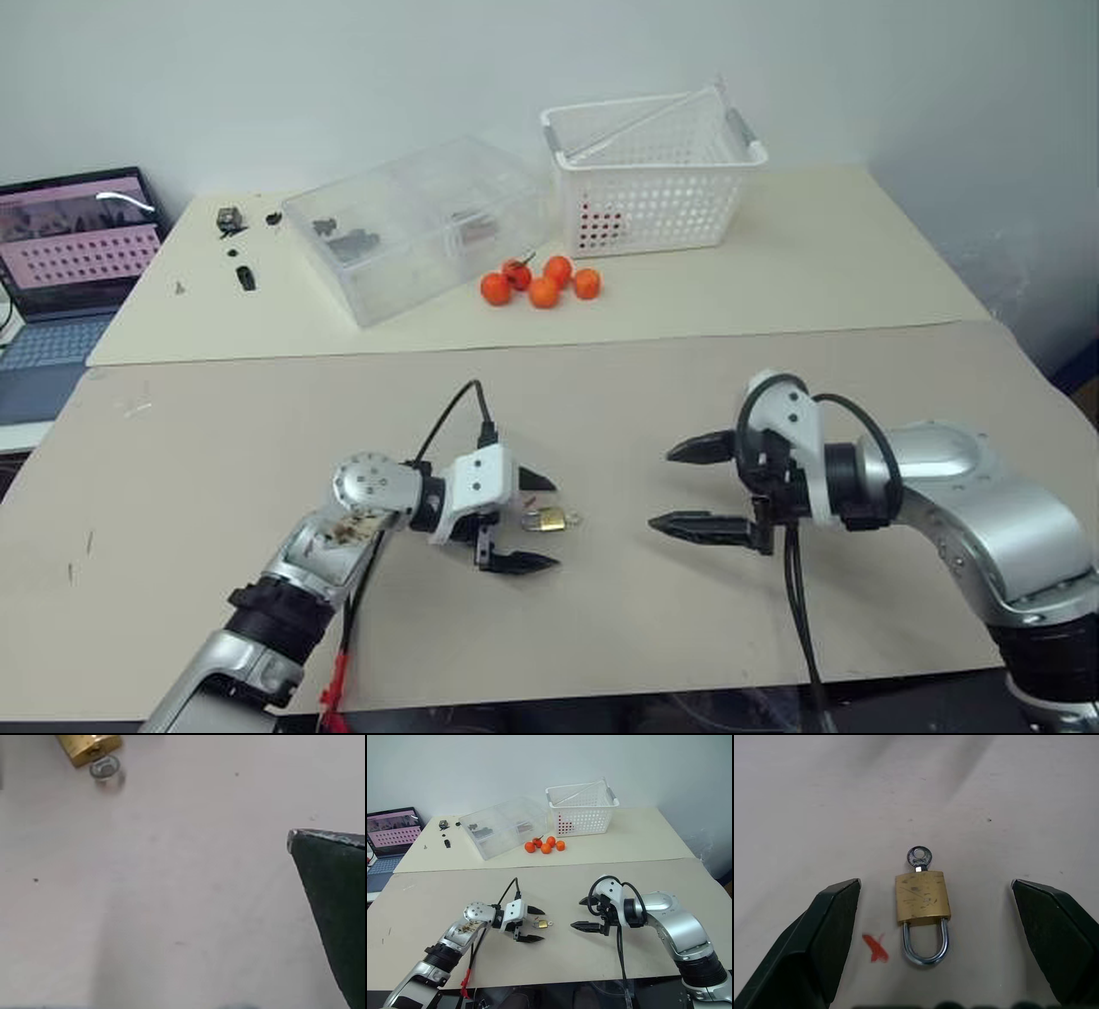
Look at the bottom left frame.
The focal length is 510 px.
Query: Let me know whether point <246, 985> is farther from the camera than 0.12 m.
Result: Yes.
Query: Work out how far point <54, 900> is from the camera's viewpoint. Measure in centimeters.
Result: 17.8 cm.
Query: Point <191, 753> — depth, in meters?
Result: 0.199 m.
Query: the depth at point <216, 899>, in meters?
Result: 0.180 m.
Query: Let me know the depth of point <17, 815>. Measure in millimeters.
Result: 189 mm.
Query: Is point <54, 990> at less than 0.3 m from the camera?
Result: Yes.
